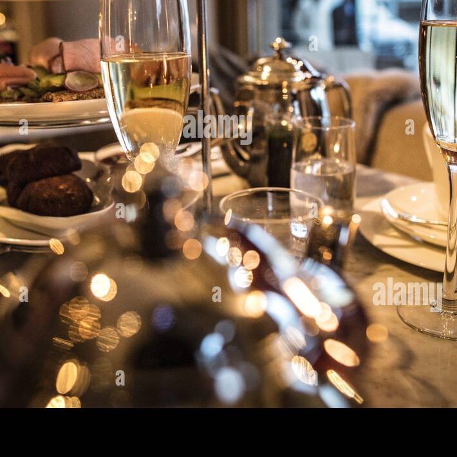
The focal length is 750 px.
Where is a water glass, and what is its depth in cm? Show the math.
Pixel: (326, 159)
Endpoints: (317, 117), (335, 209)
Size in the image = √((335 − 317)² + (209 − 117)²) = 94 px
Actual size ≈ 7.6 cm
Distance from the camera = focal length × actual size / size in the image = 750 × 7.6 / 94 = 60.6 cm
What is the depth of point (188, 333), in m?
0.38
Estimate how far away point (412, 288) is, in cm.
50.5
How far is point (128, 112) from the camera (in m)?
0.50
